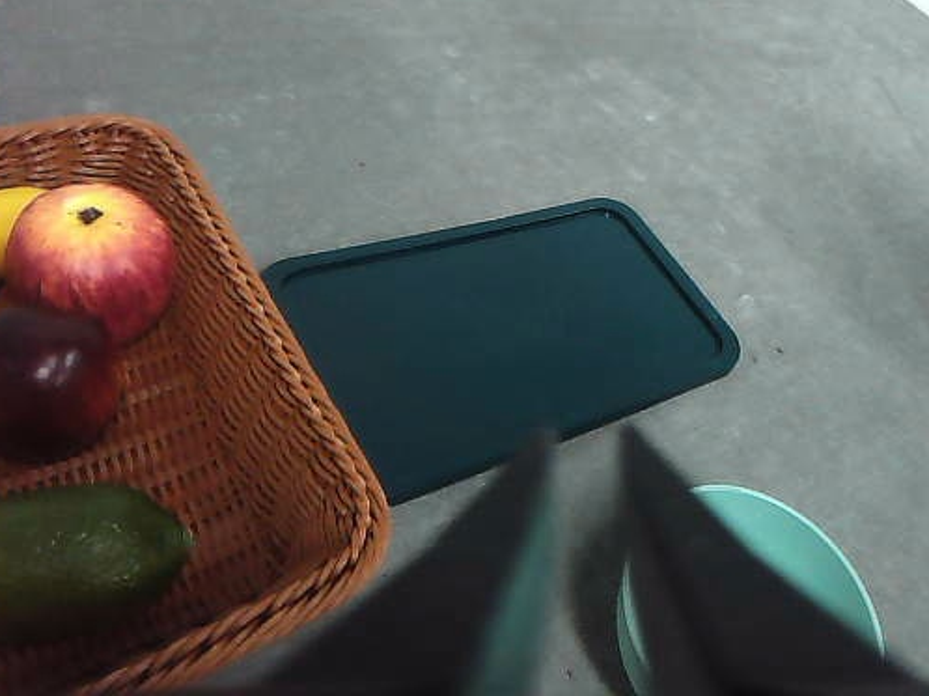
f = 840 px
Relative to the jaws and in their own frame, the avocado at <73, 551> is 18 centimeters left, 13 centimeters down and 13 centimeters forward.
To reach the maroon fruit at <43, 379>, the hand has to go left.
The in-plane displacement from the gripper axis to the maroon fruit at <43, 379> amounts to 21 centimeters left and 9 centimeters down.
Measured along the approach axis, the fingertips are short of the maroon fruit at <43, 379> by 19 centimeters.
